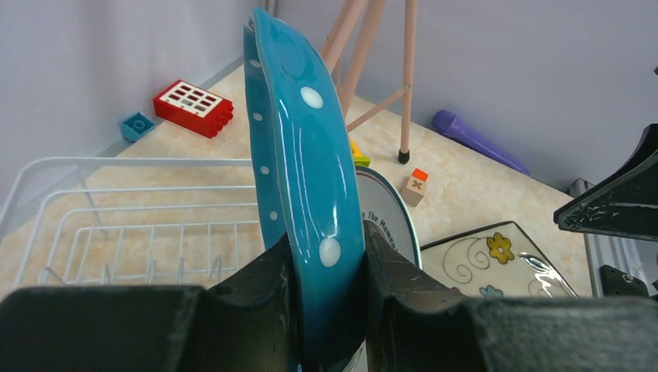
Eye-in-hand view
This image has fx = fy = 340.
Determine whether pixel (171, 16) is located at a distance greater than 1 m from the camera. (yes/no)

no

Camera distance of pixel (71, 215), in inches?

about 15.3 in

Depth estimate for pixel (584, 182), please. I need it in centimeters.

about 68.5 cm

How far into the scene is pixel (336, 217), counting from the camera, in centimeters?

about 9.7 cm

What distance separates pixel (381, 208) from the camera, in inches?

about 10.5 in

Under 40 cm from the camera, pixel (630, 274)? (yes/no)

no

